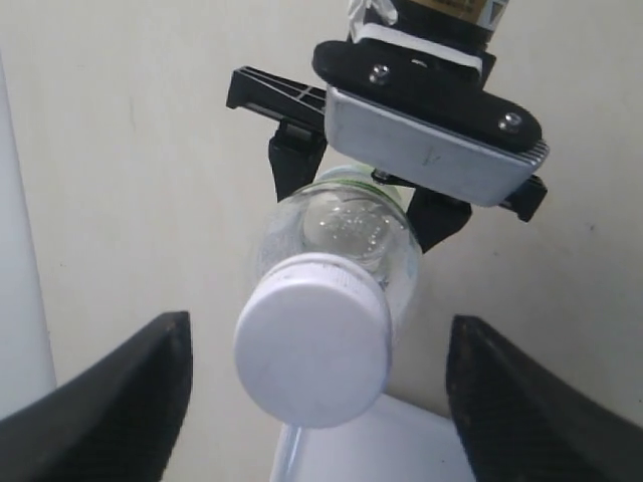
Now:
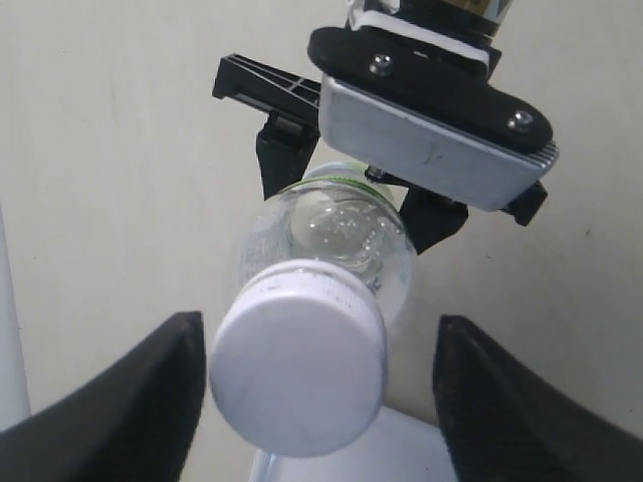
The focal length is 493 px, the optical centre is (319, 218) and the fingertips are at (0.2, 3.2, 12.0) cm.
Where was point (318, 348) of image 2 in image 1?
[330, 329]
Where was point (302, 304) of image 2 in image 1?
[314, 291]
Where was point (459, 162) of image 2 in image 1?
[456, 162]
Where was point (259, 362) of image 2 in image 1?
[278, 342]
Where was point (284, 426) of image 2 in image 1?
[301, 398]
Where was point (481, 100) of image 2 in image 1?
[474, 104]
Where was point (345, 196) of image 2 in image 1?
[352, 196]
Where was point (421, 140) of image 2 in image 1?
[419, 142]
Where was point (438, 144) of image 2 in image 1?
[435, 145]
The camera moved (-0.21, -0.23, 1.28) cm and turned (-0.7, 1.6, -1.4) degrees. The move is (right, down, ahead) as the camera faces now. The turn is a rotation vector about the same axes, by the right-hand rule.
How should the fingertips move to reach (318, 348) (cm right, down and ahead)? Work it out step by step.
Match in image 1: (330, 329)
Lens distortion: small
Corrected for the turn = (330, 329) rotated by (0.7, -1.6, 1.4) degrees = (314, 323)
Shift in y = 323 - 348 = -25 px
Pixels from centre = 323 - 218 = 105 px
Depth = (focal length · move down - pixels from centre · move ahead) / shift = (493 · (-0.23) - 105 · 1.28) / (-25) = (-113.39 - 134.4) / (-25) = -247.79 / (-25) = 9.9 cm
Right of the camera = (x - centre x) · depth / focal length = (318 - 319) · 9.9 / 493 = 0.0 cm
Down from the camera = (y - centre y) · depth / focal length = (348 - 218) · 9.9 / 493 = 2.6 cm
From the fingertips = (right, down, depth) - fingertips = (0.0, 2.6, 9.9) - (0.2, 3.2, 12.0) = (-0.2, -0.6, -2.1) cm
Would the fingertips close on that exact spot? maybe
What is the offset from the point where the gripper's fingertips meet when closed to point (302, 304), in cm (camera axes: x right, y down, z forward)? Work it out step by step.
Match in image 1: (314, 291)
Lens distortion: small
Corrected for the turn = (314, 291) rotated by (0.7, -1.6, 1.4) degrees = (299, 285)
Shift in y = 285 - 304 = -19 px
Pixels from centre = 285 - 218 = 67 px
Depth = (focal length · move down - pixels from centre · move ahead) / shift = (493 · (-0.23) - 67 · 1.28) / (-19) = (-113.39 - 85.76) / (-19) = -199.15 / (-19) = 10.5 cm
Right of the camera = (x - centre x) · depth / focal length = (302 - 319) · 10.5 / 493 = -0.4 cm
Down from the camera = (y - centre y) · depth / focal length = (304 - 218) · 10.5 / 493 = 1.8 cm
From the fingertips = (right, down, depth) - fingertips = (-0.4, 1.8, 10.5) - (0.2, 3.2, 12.0) = (-0.6, -1.4, -1.5) cm
Would the fingertips close on that exact spot? maybe
